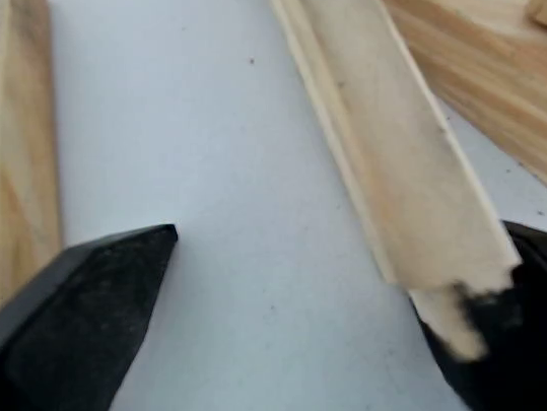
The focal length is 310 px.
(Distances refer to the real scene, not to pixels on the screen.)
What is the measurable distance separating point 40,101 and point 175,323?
0.102 meters

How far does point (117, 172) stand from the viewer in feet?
0.379

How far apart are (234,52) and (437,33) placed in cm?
7.6

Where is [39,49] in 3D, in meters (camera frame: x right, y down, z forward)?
(-0.096, -0.064, 0.137)

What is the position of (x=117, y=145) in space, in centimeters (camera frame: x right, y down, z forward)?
(-5.8, -2.2, 12.0)

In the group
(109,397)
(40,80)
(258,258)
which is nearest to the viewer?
(109,397)

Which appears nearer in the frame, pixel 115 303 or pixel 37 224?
pixel 115 303

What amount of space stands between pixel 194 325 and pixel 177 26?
12.5 cm

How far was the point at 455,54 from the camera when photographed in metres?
0.100

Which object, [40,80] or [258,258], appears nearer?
[258,258]

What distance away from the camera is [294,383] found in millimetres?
78

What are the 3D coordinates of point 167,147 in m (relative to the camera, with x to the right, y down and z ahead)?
(-0.038, -0.021, 0.116)

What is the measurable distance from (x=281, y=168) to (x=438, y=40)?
6.9 cm

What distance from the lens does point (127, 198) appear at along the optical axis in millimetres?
110

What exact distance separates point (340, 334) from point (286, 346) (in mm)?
15

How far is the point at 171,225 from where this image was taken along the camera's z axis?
3.96 inches

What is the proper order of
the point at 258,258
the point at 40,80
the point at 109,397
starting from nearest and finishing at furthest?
the point at 109,397, the point at 258,258, the point at 40,80

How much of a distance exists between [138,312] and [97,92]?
9.8 cm

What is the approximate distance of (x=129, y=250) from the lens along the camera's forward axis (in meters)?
0.076

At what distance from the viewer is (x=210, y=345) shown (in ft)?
0.281

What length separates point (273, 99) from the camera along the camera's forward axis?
117 millimetres

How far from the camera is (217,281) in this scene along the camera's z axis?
0.093 metres
